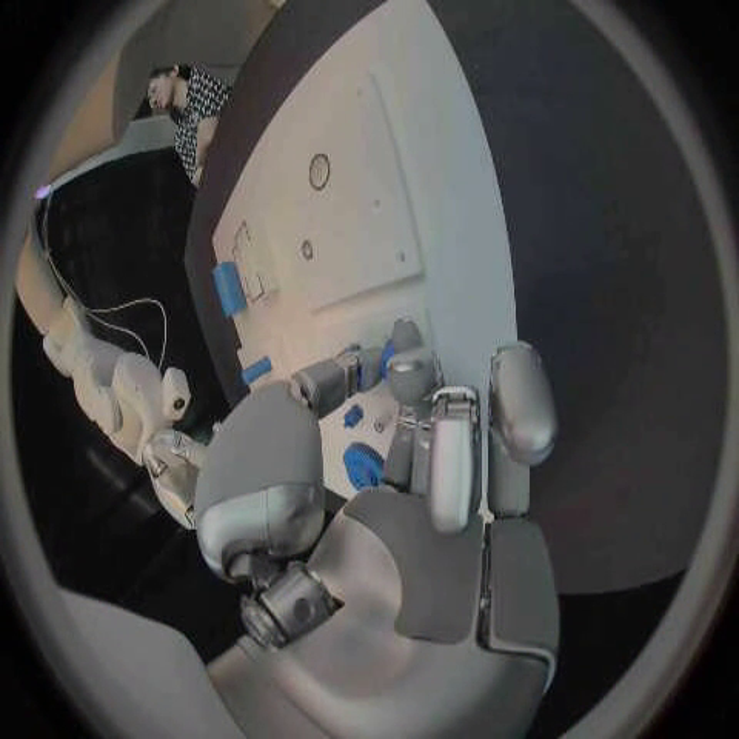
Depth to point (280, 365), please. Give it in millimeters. 238
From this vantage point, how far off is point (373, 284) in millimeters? 133
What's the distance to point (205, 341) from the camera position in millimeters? 490
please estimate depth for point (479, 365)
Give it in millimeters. 118
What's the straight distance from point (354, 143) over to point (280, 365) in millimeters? 200
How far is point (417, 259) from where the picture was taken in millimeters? 113
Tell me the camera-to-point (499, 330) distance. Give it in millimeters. 106
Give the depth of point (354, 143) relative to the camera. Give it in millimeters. 105
